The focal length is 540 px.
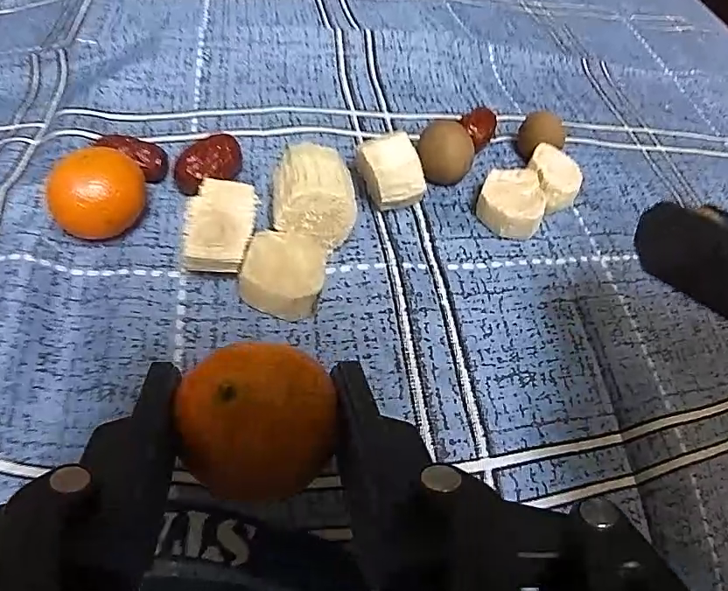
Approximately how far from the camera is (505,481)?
0.465 ft

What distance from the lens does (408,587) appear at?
0.073 m

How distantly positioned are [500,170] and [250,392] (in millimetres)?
162

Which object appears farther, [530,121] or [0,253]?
[530,121]

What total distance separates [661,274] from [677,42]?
349mm

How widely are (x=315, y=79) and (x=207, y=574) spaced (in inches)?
8.28

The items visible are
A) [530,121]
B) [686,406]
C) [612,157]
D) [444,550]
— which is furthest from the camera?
[612,157]

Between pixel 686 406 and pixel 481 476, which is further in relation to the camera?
pixel 686 406

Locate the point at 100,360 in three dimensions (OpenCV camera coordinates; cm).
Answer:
(-7.5, 2.0, 14.2)

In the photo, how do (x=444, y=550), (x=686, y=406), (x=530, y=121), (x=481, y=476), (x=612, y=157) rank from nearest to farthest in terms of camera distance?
(x=444, y=550)
(x=481, y=476)
(x=686, y=406)
(x=530, y=121)
(x=612, y=157)

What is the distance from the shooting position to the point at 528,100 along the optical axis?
258 mm

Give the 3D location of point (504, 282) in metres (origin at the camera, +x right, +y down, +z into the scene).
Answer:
(0.049, -0.004, 0.183)

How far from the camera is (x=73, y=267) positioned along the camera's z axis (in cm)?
15.9

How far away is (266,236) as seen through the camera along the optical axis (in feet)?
0.525

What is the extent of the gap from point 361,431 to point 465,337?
0.256ft

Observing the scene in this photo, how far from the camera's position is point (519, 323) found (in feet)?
0.573

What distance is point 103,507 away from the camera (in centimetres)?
7.2

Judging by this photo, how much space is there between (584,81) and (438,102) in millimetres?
108

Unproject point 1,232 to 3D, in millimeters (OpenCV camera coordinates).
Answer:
(-128, -20, 159)

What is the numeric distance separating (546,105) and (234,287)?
190 millimetres

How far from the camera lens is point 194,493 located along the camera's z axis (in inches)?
4.90

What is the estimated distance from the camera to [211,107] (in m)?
0.215

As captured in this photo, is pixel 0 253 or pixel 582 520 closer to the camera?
pixel 582 520
